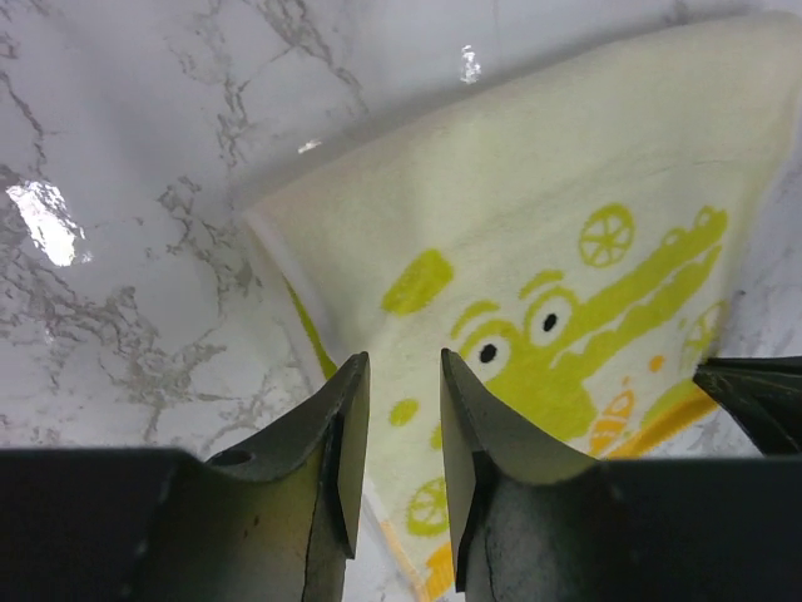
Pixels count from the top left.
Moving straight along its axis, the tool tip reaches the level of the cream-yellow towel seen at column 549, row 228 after 74 millimeters.
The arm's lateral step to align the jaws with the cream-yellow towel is 61 millimeters to the right.
